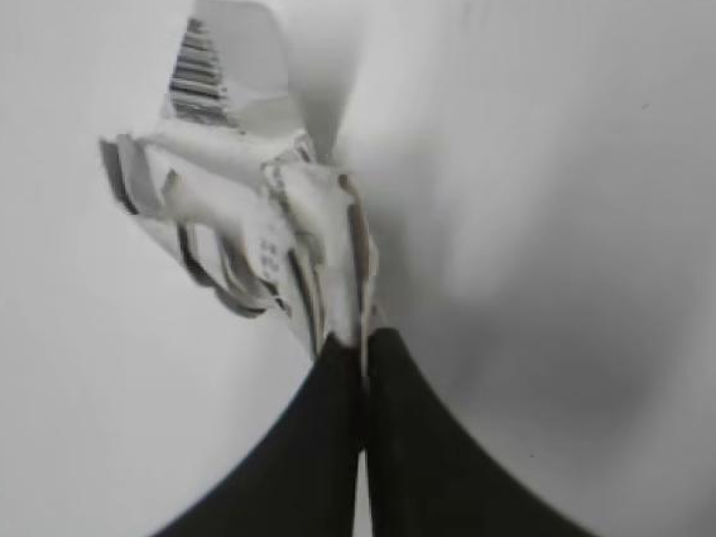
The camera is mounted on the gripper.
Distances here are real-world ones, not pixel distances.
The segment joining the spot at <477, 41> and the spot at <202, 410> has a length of ten centimetres.
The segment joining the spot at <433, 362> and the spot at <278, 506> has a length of eight centimetres.
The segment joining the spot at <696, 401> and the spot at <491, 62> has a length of nine centimetres.
